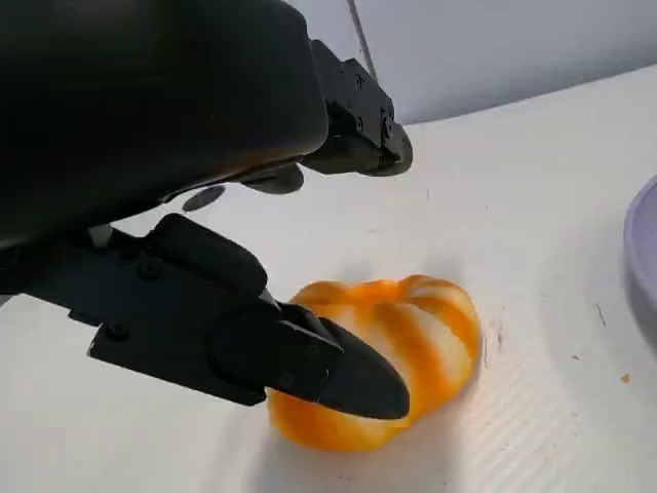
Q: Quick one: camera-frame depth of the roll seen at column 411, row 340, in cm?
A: Around 16.6 cm
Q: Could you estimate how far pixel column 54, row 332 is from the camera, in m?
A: Around 0.371 m
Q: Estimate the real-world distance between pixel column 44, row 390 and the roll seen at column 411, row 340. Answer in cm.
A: Around 29.3 cm
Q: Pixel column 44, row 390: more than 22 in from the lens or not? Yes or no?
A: No
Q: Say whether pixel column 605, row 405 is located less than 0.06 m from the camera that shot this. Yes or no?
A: No
